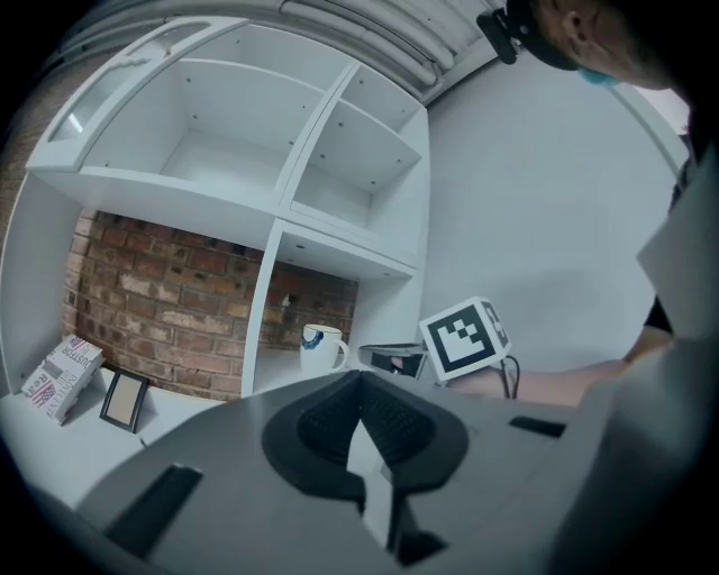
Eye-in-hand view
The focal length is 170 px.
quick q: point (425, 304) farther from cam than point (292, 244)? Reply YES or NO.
YES

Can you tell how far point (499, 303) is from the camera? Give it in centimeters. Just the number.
47.4

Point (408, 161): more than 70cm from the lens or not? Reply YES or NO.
NO

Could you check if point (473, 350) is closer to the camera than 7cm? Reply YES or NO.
NO

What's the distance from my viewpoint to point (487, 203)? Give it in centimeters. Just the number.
55.2

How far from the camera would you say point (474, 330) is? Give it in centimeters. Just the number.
13.9

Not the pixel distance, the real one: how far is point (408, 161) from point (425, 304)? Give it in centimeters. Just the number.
56.0

